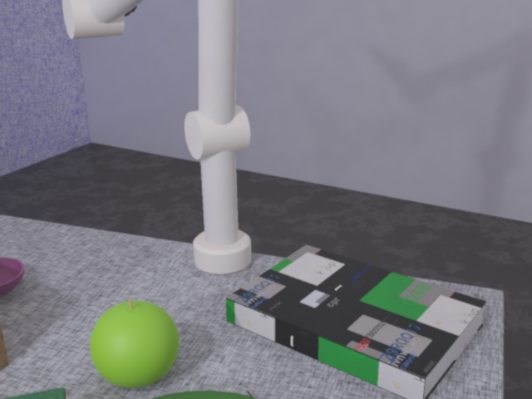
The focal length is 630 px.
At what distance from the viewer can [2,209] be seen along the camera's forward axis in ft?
10.464

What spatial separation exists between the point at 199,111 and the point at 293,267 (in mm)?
216

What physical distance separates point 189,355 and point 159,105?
332.3 cm

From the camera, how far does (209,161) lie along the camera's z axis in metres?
0.757

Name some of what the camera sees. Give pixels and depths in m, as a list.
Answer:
- book (360, 319): 0.649 m

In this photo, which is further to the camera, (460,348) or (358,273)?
(358,273)

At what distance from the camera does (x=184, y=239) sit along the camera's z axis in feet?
9.334

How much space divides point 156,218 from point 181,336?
7.979ft

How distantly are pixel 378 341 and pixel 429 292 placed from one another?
4.53 inches

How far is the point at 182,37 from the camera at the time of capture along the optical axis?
3582 mm

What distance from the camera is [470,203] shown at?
10.097 feet

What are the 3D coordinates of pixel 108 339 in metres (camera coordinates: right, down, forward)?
(-0.141, 0.126, 0.566)

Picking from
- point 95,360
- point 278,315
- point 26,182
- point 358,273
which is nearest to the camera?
point 95,360

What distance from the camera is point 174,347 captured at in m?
0.591

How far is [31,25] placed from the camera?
364.6 centimetres

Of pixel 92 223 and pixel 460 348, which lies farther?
pixel 92 223

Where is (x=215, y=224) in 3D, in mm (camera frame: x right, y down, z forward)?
(-63, 32, 787)

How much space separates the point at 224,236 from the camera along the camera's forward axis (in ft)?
2.604
